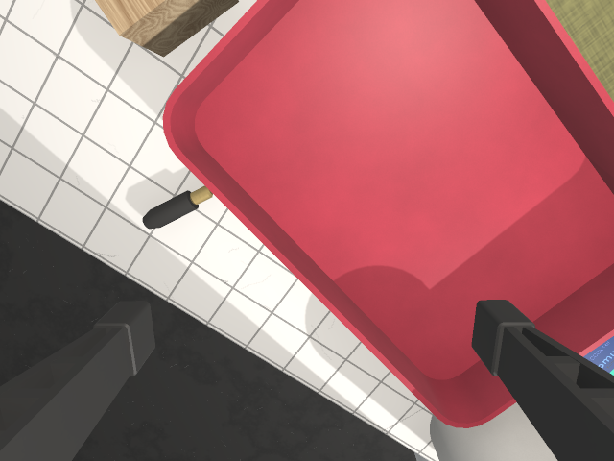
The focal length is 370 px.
depth of the tray at 415,174: 25.1 centimeters
depth of point 461,42: 23.0 centimeters
the plug at 176,207 depth estimate: 24.7 centimeters
